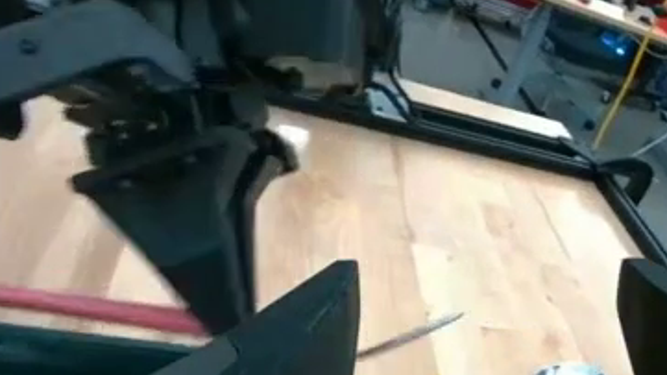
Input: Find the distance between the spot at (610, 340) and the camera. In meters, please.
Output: approximately 0.504 meters
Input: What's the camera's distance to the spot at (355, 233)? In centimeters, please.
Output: approximately 54.1 centimeters
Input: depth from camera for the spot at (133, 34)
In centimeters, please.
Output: approximately 17.0 centimeters
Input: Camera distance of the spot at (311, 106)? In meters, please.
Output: approximately 0.705 meters
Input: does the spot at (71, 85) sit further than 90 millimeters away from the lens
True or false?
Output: true
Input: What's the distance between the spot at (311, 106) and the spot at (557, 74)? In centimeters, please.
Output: approximately 315.4 centimeters
